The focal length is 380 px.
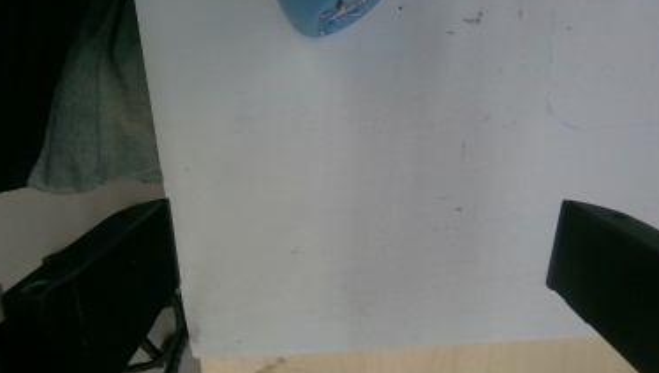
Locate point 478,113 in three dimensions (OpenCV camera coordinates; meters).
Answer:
(0.114, -0.056, 0.296)

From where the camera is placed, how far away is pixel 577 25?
283mm

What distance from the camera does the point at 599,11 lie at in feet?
0.921

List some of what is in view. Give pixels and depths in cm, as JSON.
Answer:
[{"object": "bottle", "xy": [332, 4], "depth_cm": 17.9}]

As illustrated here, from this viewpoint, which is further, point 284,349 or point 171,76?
point 284,349

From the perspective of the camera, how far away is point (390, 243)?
1.048 feet

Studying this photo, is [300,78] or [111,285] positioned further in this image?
[300,78]

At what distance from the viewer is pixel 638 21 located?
11.17 inches

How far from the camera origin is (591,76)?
29.2 centimetres

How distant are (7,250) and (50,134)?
3.047ft

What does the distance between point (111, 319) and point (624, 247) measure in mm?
99

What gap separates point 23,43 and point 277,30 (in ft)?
0.736

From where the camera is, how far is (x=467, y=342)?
345mm

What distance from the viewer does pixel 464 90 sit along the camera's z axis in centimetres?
29.1

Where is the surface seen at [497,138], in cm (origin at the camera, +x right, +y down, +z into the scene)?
(13.2, -3.8, 30.1)

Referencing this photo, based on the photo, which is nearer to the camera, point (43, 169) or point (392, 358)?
point (392, 358)

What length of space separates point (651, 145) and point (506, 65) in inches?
5.45

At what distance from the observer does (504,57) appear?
0.938 feet
